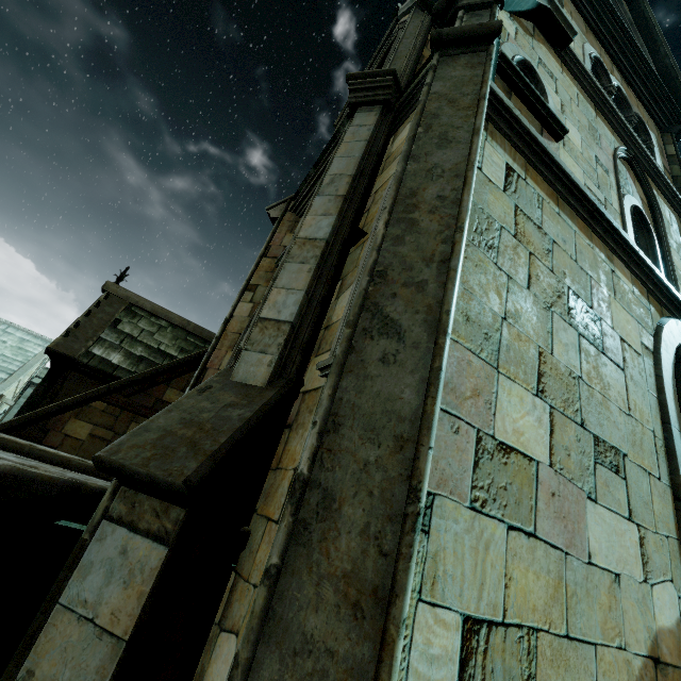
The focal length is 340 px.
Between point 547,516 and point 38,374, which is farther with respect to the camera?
point 38,374

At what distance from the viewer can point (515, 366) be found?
2463mm

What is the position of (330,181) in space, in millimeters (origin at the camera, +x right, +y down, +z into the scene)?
(-159, -2504, 5359)

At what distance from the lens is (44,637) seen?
2.37 meters

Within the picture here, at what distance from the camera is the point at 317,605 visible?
4.38 feet

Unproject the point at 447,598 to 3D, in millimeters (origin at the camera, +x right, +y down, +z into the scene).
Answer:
(515, 1243, 1640)

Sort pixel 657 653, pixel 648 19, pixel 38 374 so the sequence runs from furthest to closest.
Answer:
pixel 38 374 > pixel 648 19 > pixel 657 653

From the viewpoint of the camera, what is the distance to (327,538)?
57.0 inches

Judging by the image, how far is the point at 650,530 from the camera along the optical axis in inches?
112

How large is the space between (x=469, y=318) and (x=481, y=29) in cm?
309

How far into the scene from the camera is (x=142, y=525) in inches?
104

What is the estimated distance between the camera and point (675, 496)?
3.24 m

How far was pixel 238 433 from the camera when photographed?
2.95m

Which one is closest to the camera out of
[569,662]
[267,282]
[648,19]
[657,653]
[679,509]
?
[569,662]

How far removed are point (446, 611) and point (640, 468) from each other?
2606 mm

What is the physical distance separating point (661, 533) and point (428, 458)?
298 centimetres

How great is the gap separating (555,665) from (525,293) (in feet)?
7.90

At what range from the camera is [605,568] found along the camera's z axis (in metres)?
2.37

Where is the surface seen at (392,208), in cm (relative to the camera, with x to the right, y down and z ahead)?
(37, -94, 243)

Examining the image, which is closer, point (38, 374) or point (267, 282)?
point (267, 282)

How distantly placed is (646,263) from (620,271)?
53 centimetres

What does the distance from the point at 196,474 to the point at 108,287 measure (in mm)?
12204

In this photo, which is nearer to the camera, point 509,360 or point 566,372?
point 509,360
